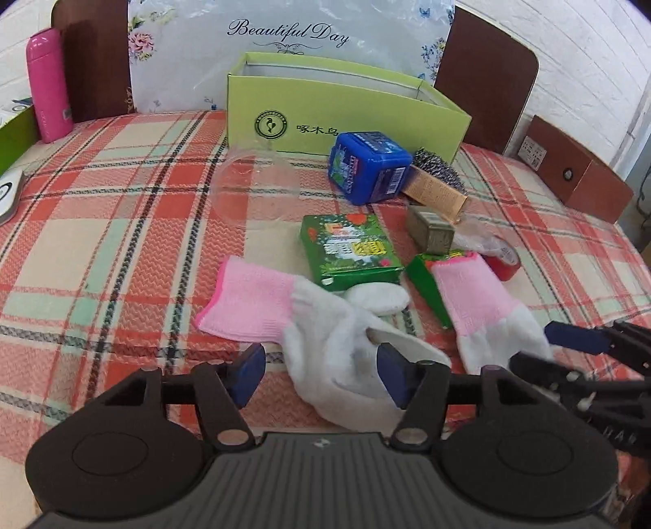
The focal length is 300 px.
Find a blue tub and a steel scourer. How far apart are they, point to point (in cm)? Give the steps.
Blue tub: at (366, 167), depth ≈ 24.9 cm
Steel scourer: at (438, 167), depth ≈ 30.2 cm
Difference across the image ≈ 9.4 cm
Depth difference = 30.2 - 24.9 = 5.3 cm
Straight-line distance = sqrt(difference across the image^2 + depth difference^2) = sqrt(9.4^2 + 5.3^2) = 10.8 cm
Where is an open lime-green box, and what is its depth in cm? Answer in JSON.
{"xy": [346, 106], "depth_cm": 28.3}
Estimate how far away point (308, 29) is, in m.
0.33
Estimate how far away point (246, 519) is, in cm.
3.7
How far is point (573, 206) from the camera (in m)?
0.42
